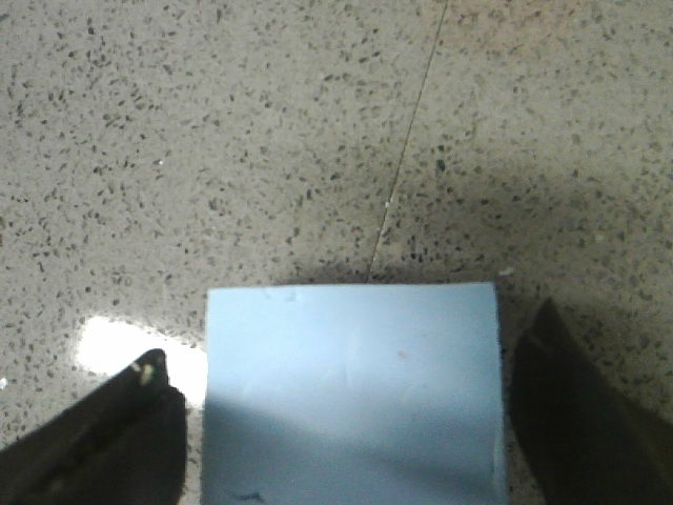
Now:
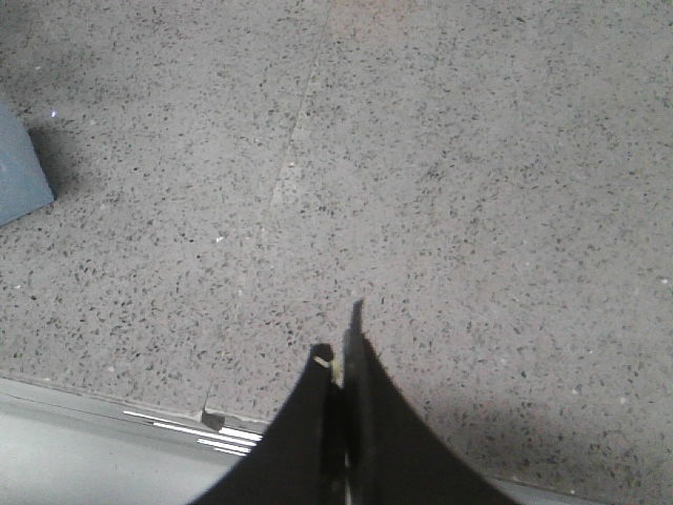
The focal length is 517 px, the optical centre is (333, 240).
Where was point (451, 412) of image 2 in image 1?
out of view
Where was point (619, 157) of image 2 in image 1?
out of view
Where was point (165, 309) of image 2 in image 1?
out of view
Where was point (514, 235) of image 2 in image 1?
out of view
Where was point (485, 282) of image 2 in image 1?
out of view
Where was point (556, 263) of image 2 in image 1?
out of view
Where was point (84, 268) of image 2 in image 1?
out of view
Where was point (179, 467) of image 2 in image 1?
out of view
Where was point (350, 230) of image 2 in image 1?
out of view
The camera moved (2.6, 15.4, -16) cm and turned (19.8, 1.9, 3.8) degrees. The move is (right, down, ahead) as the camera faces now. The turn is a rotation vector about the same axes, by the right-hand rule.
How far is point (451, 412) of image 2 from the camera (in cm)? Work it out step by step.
Match in image 1: out of view, so can't triangulate
Depth by eye: about 22.7 cm
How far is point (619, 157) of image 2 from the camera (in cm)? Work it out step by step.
Match in image 1: out of view, so can't triangulate
Depth by eye: about 28.3 cm
